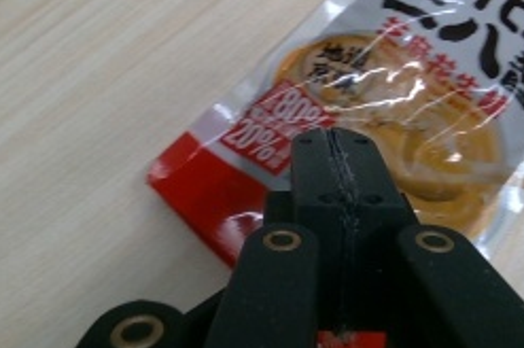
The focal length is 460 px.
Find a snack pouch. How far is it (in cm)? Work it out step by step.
Location: (459, 56)
Opposite edges: (319, 7), (512, 215)
Span in pixels = √((512 - 319)² + (215 - 7)²) = 284 px
Real span ≈ 9.5 cm
Depth = focal length × real span / span in pixels = 460 × 9.5 / 284 = 15.4 cm
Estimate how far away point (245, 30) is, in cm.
16.4
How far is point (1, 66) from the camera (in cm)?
15.5
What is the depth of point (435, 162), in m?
0.13
